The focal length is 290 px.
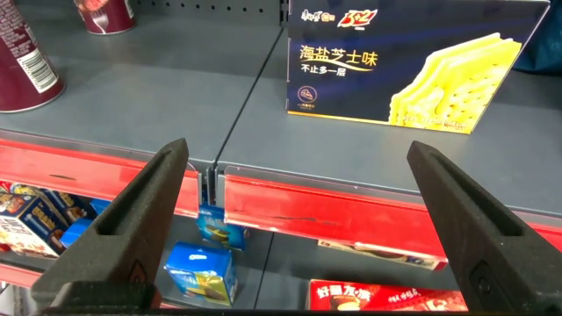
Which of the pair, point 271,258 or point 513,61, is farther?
point 271,258

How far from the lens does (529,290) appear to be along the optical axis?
0.062 metres

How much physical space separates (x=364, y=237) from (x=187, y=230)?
1.647 ft

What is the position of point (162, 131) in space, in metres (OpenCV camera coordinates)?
(-0.107, -0.022, 0.260)

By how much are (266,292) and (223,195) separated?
410mm

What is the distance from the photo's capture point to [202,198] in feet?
0.817

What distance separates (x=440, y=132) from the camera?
10.45 inches

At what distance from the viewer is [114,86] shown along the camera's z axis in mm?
310

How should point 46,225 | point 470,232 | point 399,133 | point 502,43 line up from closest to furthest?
point 470,232, point 502,43, point 399,133, point 46,225

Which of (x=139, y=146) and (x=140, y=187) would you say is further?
(x=139, y=146)

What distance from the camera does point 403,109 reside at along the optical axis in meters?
0.261

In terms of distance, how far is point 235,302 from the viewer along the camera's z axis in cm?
55.4

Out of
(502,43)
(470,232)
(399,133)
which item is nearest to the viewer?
(470,232)

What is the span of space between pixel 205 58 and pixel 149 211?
1.018 feet

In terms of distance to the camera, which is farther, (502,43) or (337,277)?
(337,277)

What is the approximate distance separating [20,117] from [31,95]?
0.023m

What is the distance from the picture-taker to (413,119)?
265 millimetres

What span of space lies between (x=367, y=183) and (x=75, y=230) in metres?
0.532

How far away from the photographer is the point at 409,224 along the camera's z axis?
21.4 cm

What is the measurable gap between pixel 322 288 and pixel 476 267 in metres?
0.428

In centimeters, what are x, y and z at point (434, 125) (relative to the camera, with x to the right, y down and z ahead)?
(14.2, -2.7, 26.5)

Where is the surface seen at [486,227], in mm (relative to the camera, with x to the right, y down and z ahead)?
(57, 20, 79)

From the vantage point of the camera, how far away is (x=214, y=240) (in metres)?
0.606
